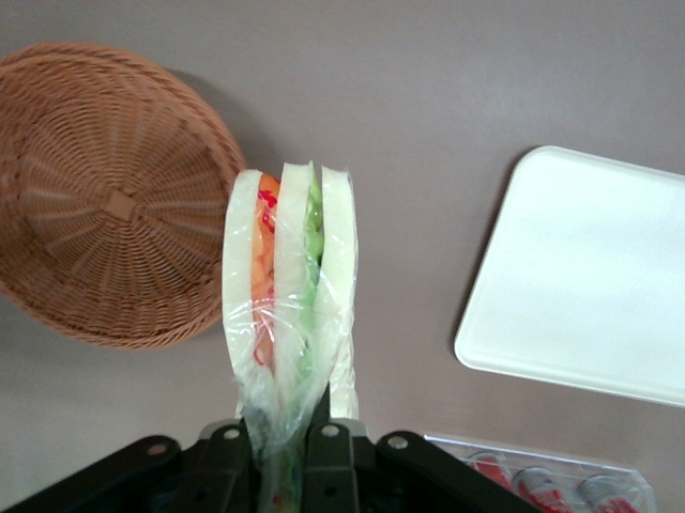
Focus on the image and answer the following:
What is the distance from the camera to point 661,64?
397 mm

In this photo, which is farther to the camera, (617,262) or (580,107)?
(617,262)

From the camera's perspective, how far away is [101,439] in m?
0.555

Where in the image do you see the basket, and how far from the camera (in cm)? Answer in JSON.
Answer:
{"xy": [96, 203], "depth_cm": 42.8}

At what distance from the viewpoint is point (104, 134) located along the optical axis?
0.401 meters

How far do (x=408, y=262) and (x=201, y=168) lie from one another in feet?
0.787

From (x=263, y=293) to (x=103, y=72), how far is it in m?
0.338

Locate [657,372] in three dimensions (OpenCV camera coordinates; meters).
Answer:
(0.389, 0.138, 0.515)

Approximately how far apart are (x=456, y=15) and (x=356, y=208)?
0.671 feet

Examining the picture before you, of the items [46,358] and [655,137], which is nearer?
[655,137]

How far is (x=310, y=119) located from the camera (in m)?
0.413

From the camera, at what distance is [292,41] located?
389mm

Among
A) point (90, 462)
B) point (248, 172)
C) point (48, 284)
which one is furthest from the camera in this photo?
point (90, 462)

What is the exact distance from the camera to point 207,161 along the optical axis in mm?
412

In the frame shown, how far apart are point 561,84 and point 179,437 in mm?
615

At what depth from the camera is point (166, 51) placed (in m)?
0.391

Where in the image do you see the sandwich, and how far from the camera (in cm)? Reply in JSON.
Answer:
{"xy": [288, 289], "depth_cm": 13.6}

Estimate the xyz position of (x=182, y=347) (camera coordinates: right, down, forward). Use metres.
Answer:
(-0.199, 0.105, 0.505)

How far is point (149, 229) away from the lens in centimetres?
43.7
